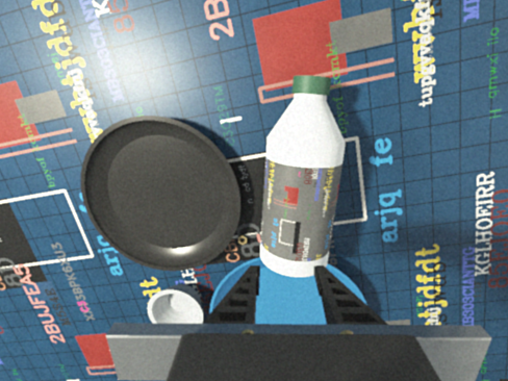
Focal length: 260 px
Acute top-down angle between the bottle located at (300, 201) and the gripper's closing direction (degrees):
86
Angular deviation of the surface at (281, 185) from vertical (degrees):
58
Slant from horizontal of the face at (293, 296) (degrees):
0
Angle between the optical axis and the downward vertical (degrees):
21
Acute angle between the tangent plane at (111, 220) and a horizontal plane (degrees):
31
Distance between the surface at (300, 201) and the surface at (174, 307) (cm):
23.5
